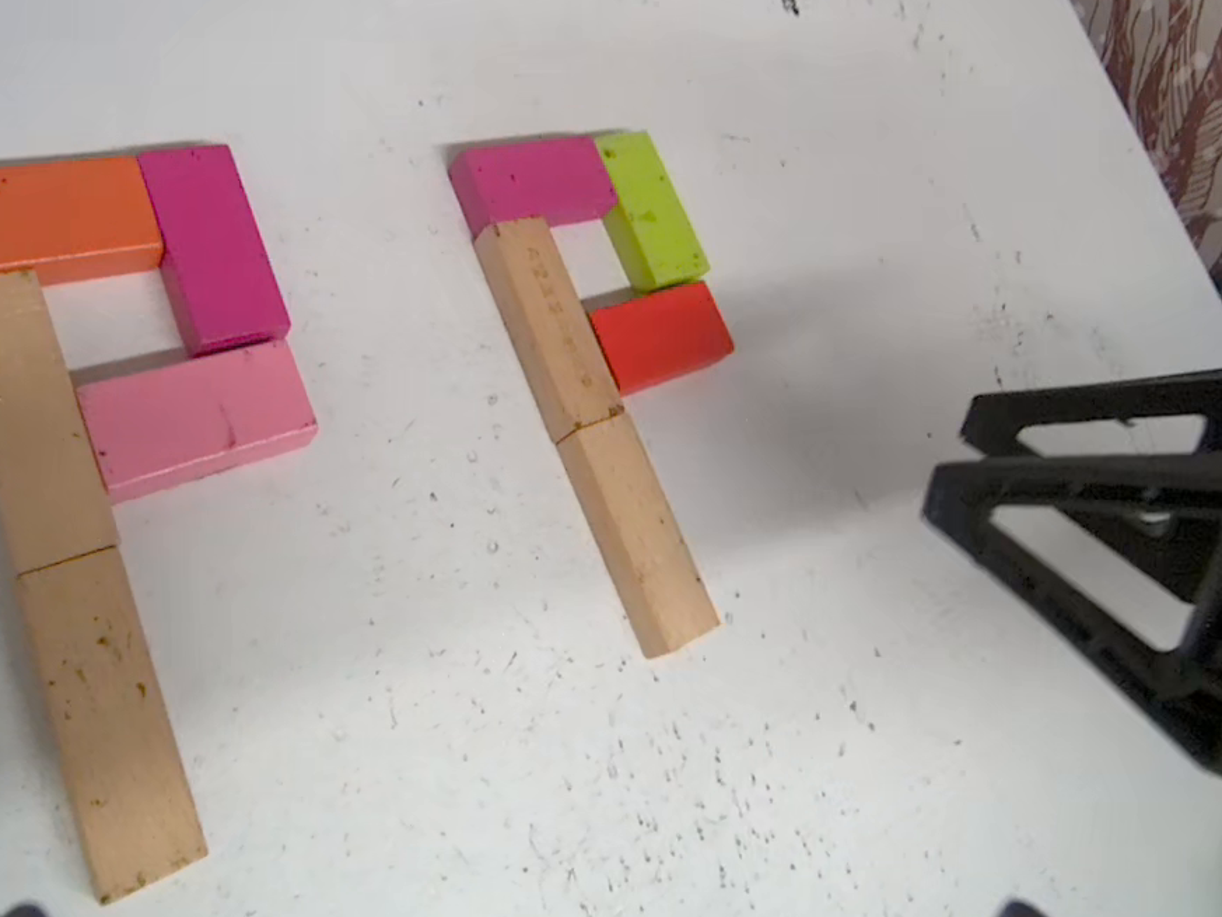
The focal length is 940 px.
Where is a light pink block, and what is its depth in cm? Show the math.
Pixel: (216, 412)
Edges: (91, 446), (302, 384)
Span in pixels = √((302 − 91)² + (446 − 384)²) = 220 px
True span ≈ 5.9 cm
Depth = focal length × true span ÷ span in pixels = 940 × 5.9 ÷ 220 = 25.2 cm
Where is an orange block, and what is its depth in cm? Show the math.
Pixel: (58, 219)
Edges: (30, 164), (39, 279)
Span in pixels = √((39 − 30)² + (279 − 164)²) = 115 px
True span ≈ 3.2 cm
Depth = focal length × true span ÷ span in pixels = 940 × 3.2 ÷ 115 = 26.2 cm
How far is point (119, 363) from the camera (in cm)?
27.2
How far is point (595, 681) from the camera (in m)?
0.306
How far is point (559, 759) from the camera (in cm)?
29.1
